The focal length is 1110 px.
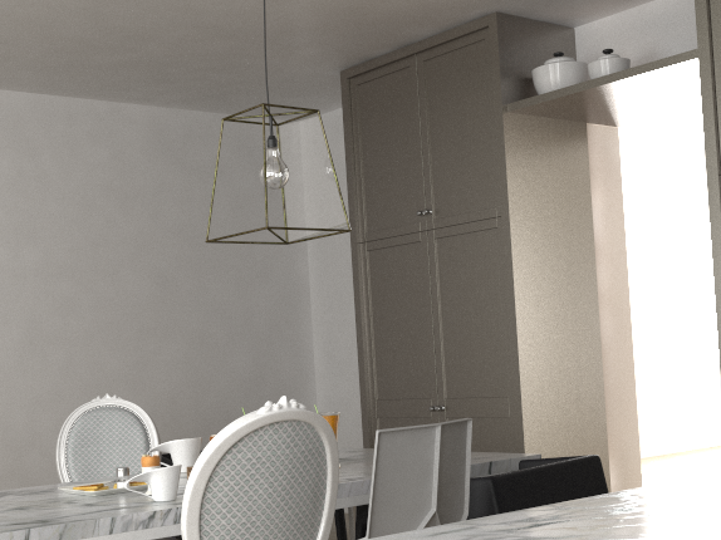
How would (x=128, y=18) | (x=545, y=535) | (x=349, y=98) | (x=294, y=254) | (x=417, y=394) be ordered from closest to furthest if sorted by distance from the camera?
(x=545, y=535) → (x=128, y=18) → (x=417, y=394) → (x=349, y=98) → (x=294, y=254)

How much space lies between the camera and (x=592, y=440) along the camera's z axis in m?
5.13

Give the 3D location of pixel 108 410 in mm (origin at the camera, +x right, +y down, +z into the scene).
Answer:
(-871, 483, 3785)

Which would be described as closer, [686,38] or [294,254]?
[686,38]

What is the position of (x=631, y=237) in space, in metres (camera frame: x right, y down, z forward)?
(2.13, -0.24, 8.99)

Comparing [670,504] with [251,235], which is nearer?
[670,504]

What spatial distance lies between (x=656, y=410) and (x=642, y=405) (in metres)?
0.18

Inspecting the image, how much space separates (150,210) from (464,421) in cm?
380

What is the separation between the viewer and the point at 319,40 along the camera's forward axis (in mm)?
5204

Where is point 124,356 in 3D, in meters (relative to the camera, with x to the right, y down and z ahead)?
(-1.26, 0.46, 5.90)

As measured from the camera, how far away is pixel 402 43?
17.6 ft

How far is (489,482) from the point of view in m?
2.69

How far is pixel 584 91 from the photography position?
4670 millimetres

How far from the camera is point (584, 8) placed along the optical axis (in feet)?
16.5

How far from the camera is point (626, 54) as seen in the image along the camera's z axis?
5.12 metres

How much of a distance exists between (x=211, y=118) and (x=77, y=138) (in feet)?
2.90

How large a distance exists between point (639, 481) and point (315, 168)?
2884 millimetres

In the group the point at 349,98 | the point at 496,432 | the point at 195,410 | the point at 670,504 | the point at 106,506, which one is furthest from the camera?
the point at 195,410

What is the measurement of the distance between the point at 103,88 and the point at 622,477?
3.23 metres

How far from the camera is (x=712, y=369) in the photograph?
31.4 ft

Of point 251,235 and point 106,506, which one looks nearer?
point 106,506

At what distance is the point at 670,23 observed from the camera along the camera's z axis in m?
4.95

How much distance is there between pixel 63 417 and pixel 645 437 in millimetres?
4999
